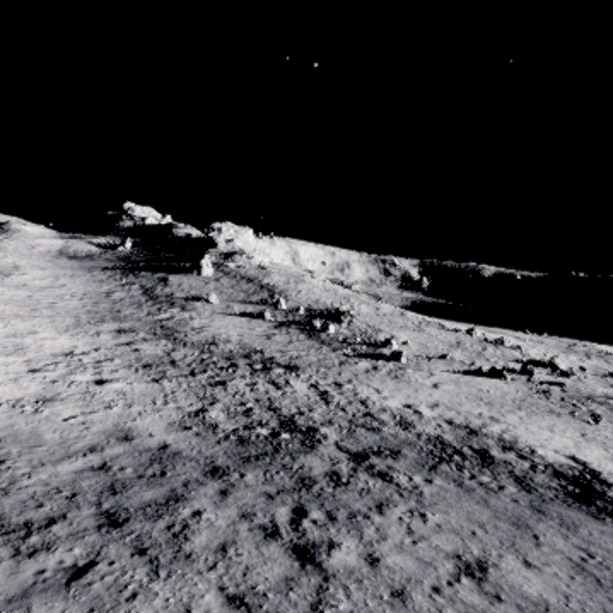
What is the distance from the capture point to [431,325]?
239 feet

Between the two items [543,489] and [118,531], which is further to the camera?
[543,489]

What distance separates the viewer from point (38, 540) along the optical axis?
9303mm

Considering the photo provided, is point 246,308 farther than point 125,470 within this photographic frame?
Yes

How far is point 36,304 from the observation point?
47.7 meters

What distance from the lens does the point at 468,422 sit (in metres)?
27.9

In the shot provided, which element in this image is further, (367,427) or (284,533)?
(367,427)

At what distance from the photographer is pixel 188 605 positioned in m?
8.03

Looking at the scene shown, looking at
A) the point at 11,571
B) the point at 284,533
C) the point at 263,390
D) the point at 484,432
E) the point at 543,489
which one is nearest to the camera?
the point at 11,571

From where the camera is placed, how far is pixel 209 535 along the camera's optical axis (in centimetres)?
1070

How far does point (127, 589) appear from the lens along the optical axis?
815 cm

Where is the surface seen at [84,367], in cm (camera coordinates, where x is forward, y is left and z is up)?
(2660, 1116, -306)

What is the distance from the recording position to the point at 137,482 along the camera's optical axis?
13365mm

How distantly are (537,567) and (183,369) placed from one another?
22040 millimetres

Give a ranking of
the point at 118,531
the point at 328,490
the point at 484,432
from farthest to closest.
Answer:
1. the point at 484,432
2. the point at 328,490
3. the point at 118,531

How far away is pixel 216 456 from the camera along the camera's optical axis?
16.7 meters

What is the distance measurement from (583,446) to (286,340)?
27.2 m

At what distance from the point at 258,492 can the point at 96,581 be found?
5.91m

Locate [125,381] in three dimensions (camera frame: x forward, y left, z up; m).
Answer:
(25.39, 8.62, -3.51)

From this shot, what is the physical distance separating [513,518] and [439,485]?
247 cm

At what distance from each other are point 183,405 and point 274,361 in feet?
49.0

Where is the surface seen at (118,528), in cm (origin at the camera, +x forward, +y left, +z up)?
(1041, 357, -411)

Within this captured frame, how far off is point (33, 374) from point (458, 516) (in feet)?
59.8
